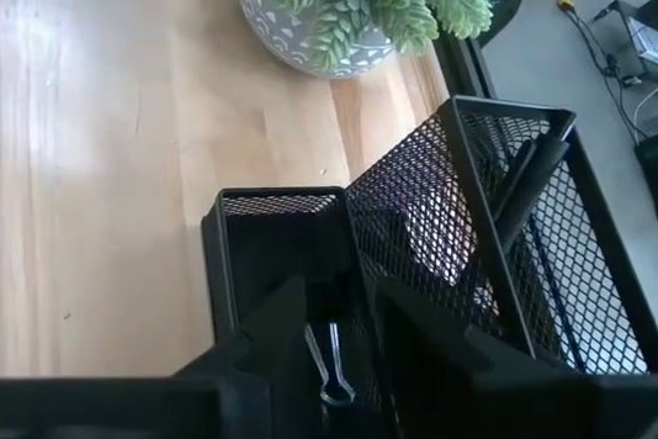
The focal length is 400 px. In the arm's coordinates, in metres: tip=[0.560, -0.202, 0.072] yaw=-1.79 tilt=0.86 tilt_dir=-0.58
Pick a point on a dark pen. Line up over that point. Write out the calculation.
Dark pen: at (523, 185)
Going straight down, the gripper lands at: (271, 329)
Offset right in the picture ≈ 0.056 m
Offset up in the picture ≈ 0.036 m
Picture right, in the arm's axes = (cos(yaw), sin(yaw)) = (cos(-1.79), sin(-1.79)) = (-0.217, -0.976)
Picture up, in the arm's axes = (-sin(yaw), cos(yaw)) = (0.976, -0.217)
Move = offset right · picture right + offset up · picture up = 0.056 · (-0.217, -0.976) + 0.036 · (0.976, -0.217) = (0.023, -0.062) m
Goal = tip + move = (0.560, -0.202) + (0.023, -0.062) = (0.583, -0.264) m
Distance to move = √(0.023² + (-0.062)²) = 0.066 m
Lined up already (within 0.02 m)? 0.066 ≥ 0.02, so no
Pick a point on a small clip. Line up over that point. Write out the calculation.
Small clip: at (330, 358)
Going straight down, the gripper lands at: (271, 329)
Offset right in the picture ≈ 0.020 m
Offset up in the picture ≈ -0.012 m
Picture right, in the arm's axes = (cos(yaw), sin(yaw)) = (cos(-1.79), sin(-1.79)) = (-0.217, -0.976)
Picture up, in the arm's axes = (-sin(yaw), cos(yaw)) = (0.976, -0.217)
Move = offset right · picture right + offset up · picture up = 0.020 · (-0.217, -0.976) + (-0.012) · (0.976, -0.217) = (-0.016, -0.017) m
Goal = tip + move = (0.560, -0.202) + (-0.016, -0.017) = (0.544, -0.219) m
Distance to move = √((-0.016)² + (-0.017)²) = 0.023 m
Lined up already (within 0.02 m)? 0.023 ≥ 0.02, so no
